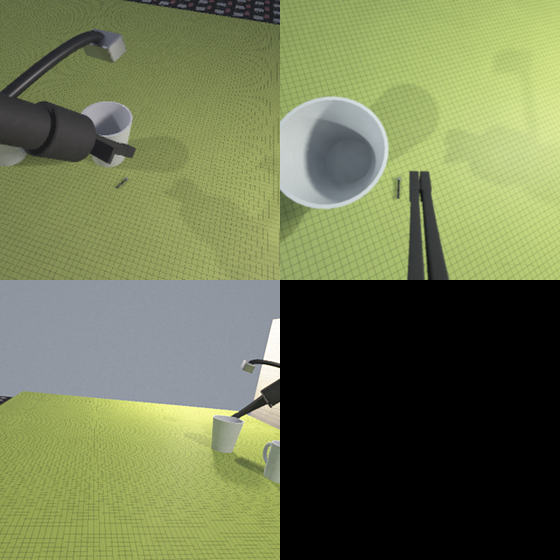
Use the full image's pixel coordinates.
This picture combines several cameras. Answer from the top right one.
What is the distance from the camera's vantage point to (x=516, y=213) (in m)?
0.27

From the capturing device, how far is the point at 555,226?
278mm

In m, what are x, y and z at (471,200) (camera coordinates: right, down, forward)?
(0.074, 0.087, 0.255)

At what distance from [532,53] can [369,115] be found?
0.36 m

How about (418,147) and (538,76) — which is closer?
(418,147)

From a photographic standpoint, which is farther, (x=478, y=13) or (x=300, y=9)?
(x=478, y=13)

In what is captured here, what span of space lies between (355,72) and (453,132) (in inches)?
6.95

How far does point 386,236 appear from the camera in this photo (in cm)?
21.6

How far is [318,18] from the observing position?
0.26 m

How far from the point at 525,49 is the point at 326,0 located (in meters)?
0.37

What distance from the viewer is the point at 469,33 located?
0.33 meters

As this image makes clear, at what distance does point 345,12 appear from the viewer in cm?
27.4

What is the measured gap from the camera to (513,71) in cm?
33.0

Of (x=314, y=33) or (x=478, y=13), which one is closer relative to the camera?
(x=314, y=33)

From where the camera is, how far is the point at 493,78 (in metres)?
0.32

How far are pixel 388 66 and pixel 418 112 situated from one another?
0.09 meters

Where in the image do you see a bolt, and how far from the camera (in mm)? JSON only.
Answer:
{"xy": [398, 187], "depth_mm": 229}

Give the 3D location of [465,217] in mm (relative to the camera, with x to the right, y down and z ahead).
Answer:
(63, 109, 247)

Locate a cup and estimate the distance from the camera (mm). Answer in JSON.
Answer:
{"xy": [328, 152], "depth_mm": 216}
